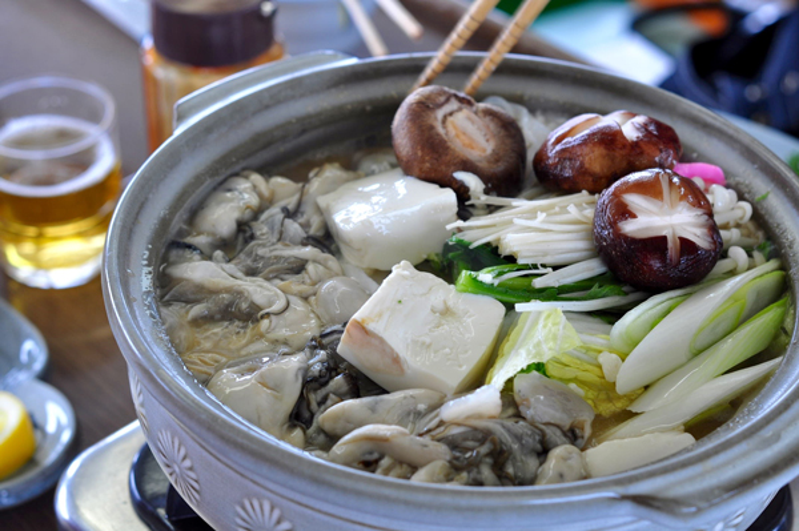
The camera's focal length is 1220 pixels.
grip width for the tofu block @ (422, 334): 6.0 cm
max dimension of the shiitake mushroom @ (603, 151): 6.3 cm
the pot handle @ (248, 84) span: 8.8 cm
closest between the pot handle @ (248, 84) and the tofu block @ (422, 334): The tofu block
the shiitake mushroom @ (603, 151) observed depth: 51.8 cm
